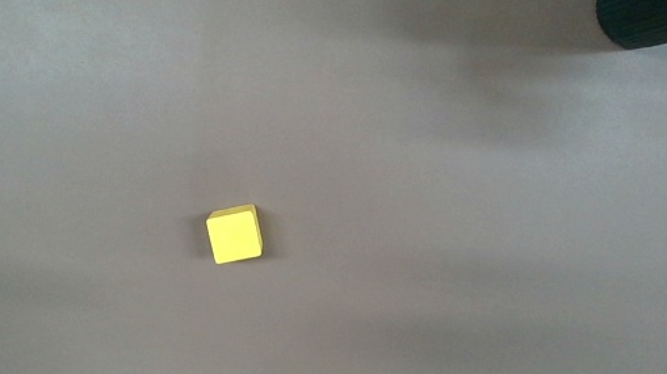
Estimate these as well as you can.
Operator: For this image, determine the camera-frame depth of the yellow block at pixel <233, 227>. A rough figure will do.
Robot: I'd estimate 0.53 m.
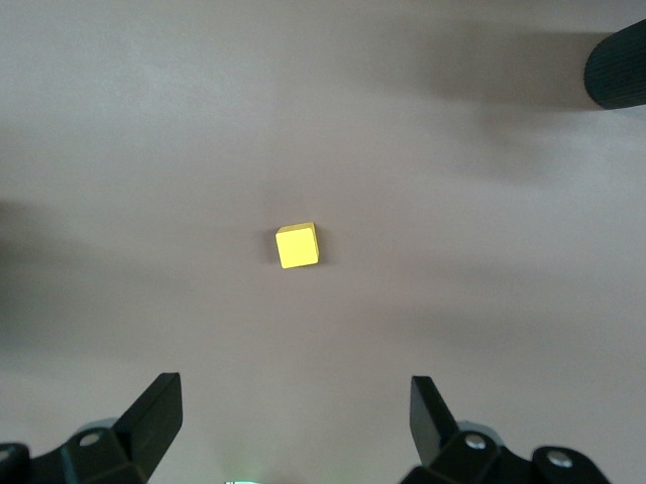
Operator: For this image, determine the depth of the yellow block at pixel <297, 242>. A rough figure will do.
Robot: I'd estimate 0.52 m.
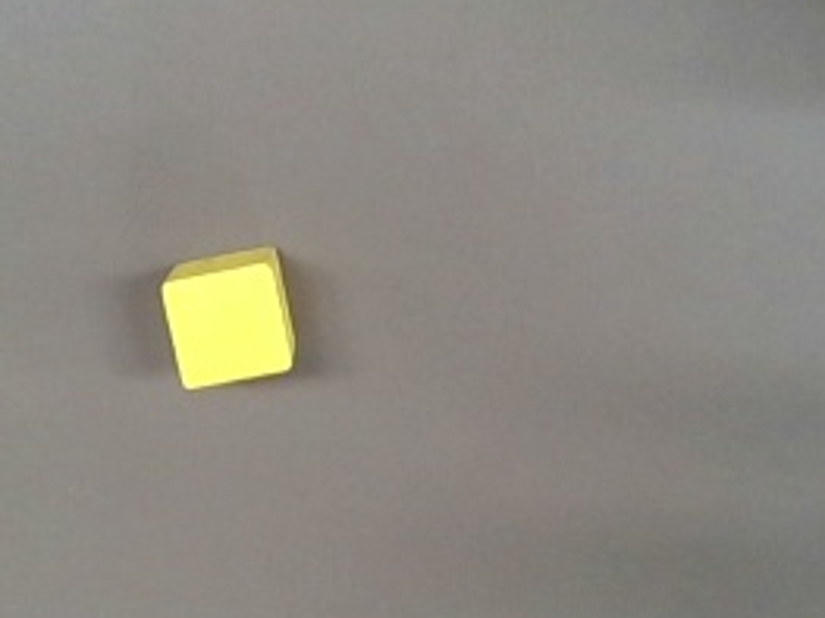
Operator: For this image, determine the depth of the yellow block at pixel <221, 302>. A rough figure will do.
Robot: I'd estimate 0.53 m.
